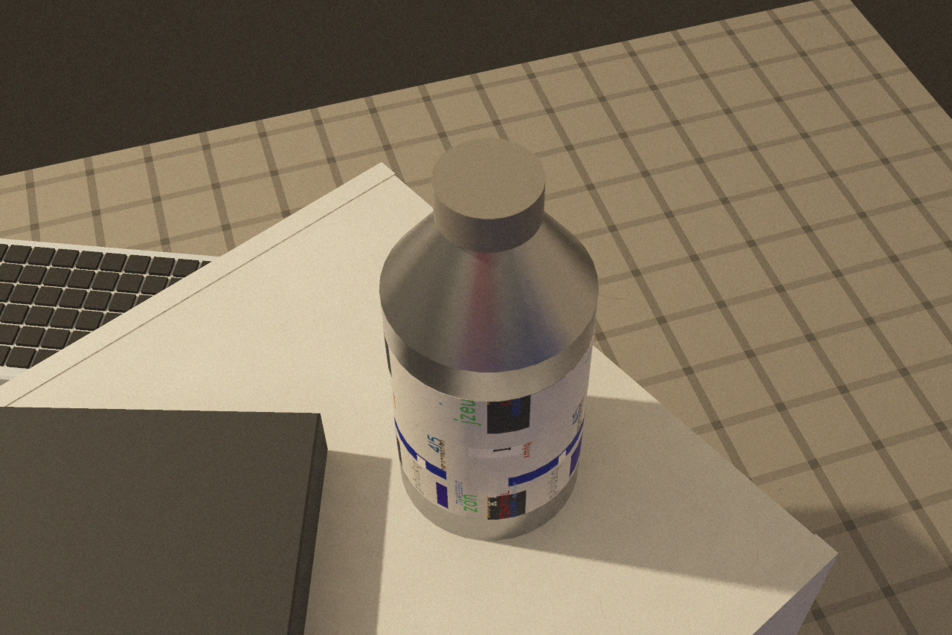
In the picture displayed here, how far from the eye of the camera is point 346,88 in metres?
2.279

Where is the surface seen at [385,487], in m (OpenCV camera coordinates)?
(-0.032, 0.060, 0.408)

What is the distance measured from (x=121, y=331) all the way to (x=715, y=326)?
515 mm

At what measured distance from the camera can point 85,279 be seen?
871 mm

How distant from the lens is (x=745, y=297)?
875 mm

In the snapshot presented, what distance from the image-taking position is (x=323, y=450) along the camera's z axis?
0.408 meters

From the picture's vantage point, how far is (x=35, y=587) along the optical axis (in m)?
0.359

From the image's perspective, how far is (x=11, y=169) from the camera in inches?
84.59

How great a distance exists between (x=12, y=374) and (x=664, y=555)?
584mm

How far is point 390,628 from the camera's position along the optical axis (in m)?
0.376

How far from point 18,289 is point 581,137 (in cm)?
46.8

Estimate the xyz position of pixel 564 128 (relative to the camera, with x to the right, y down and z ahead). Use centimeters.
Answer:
(7.6, -16.3, 99.3)

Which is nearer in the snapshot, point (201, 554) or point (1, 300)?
point (201, 554)

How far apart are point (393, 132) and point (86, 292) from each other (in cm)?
29.1

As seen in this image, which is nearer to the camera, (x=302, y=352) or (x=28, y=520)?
(x=28, y=520)

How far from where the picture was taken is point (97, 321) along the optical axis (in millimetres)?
845

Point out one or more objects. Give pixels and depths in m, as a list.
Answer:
- bottle (489, 346): 0.315 m

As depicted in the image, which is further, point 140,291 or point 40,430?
point 140,291
